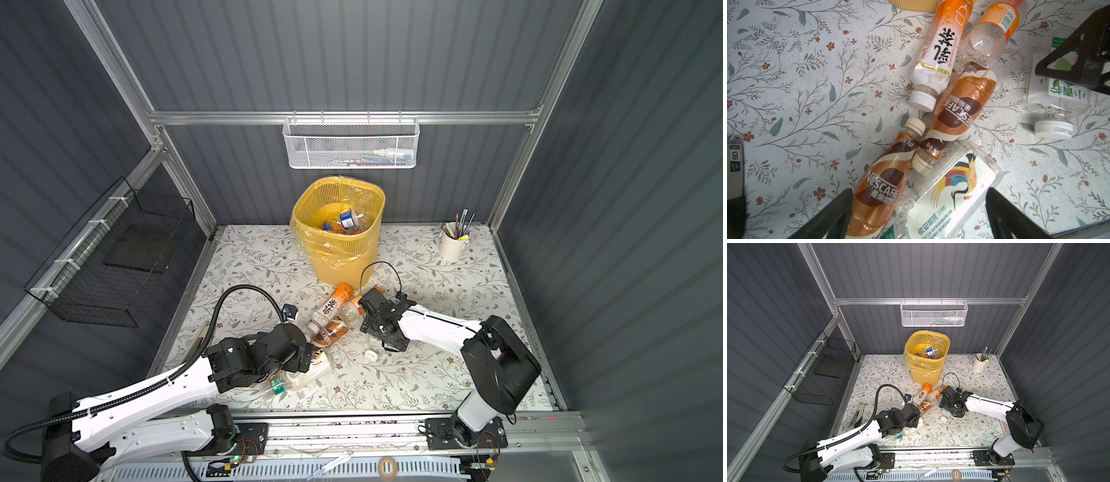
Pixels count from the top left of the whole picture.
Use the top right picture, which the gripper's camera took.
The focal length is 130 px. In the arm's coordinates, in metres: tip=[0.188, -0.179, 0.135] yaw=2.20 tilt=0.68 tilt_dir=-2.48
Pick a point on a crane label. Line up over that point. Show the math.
Crane label: at (953, 192)
Where the gripper would land: (919, 173)
Gap right in the image: about 0.039 m
Gap up in the image: about -0.015 m
Image right, in the arm's axes = (cos(yaw), sin(yaw)) = (cos(2.20), sin(2.20)) = (-0.589, 0.808)
Image up, in the arm's axes = (-sin(yaw), cos(yaw)) = (-0.808, -0.589)
Move = gap right * image right + gap up * image up = 0.039 * (-0.589, 0.808) + (-0.015) * (-0.808, -0.589) = (-0.011, 0.040) m
Target = tip + move = (0.188, -0.179) + (-0.011, 0.040) = (0.177, -0.139) m
Length of the move = sqrt((-0.011)^2 + 0.040^2) = 0.041 m
Lined up to begin with (within 0.02 m)? 0.041 >= 0.02, so no
